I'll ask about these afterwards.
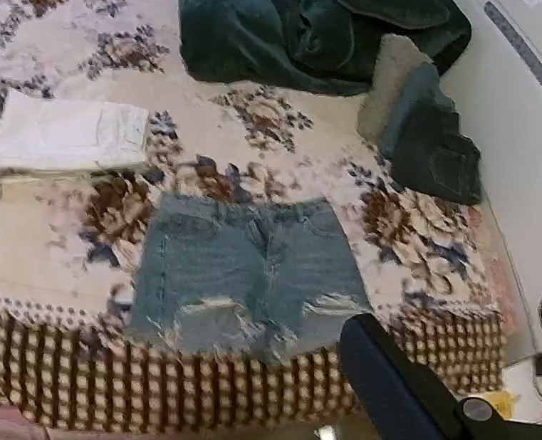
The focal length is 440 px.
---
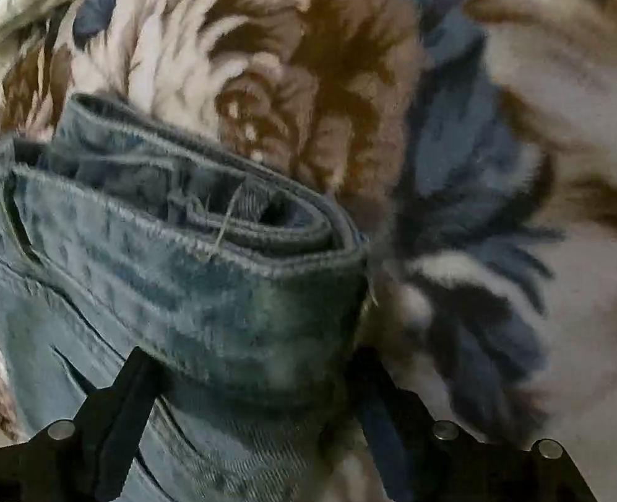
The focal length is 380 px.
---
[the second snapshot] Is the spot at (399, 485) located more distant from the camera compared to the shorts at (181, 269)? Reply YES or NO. NO
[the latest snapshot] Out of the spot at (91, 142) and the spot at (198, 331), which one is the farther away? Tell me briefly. The spot at (91, 142) is deeper.
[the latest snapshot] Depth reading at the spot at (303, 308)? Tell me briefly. The spot at (303, 308) sits about 85 mm away.
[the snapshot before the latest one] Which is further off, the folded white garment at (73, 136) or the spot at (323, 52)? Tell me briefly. The spot at (323, 52) is further away.
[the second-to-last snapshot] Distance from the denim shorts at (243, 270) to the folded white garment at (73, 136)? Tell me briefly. It comes to 470 mm.
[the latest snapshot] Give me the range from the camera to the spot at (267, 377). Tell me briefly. Approximately 91 mm.
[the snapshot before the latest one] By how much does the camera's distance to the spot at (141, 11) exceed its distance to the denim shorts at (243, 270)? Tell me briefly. About 332 mm.
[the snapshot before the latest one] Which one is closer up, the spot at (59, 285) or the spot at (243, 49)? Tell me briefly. The spot at (59, 285) is nearer the lens.
